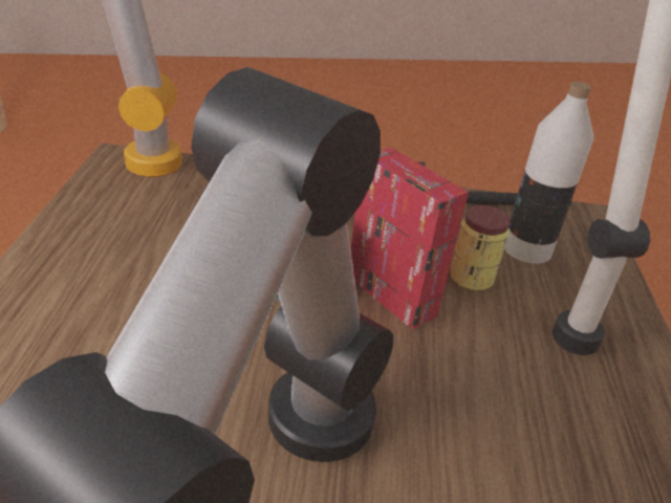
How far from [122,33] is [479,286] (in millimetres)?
753

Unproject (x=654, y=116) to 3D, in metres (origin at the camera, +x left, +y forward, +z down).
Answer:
(-0.393, 0.798, -0.166)

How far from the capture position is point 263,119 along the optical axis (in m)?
0.465

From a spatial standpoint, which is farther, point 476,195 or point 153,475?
point 476,195

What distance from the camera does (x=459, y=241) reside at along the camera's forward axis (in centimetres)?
103.7

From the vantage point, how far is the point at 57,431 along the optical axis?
1.055 feet

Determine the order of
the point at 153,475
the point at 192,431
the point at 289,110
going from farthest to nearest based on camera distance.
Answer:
the point at 289,110, the point at 192,431, the point at 153,475

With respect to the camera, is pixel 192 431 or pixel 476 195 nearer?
pixel 192 431

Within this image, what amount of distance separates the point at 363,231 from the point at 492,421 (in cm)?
33.4

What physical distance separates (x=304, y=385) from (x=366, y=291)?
1.046 feet

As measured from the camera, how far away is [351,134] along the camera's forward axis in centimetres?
47.2

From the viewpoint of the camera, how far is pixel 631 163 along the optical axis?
82.2 cm

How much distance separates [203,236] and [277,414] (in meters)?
0.420

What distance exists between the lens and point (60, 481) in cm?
30.6

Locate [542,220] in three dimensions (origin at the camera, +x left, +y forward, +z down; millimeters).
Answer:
(-349, 1090, -52)

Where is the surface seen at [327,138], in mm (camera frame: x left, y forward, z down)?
(6, 448, -79)

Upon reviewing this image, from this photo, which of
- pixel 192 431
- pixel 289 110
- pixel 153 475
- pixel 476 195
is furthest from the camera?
pixel 476 195

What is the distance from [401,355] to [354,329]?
0.262 meters

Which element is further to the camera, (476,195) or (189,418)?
(476,195)

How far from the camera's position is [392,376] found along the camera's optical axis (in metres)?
0.890

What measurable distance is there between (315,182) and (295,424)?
1.312ft

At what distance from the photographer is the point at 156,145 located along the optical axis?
1.247 meters

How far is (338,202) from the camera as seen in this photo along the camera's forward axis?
49.9 cm
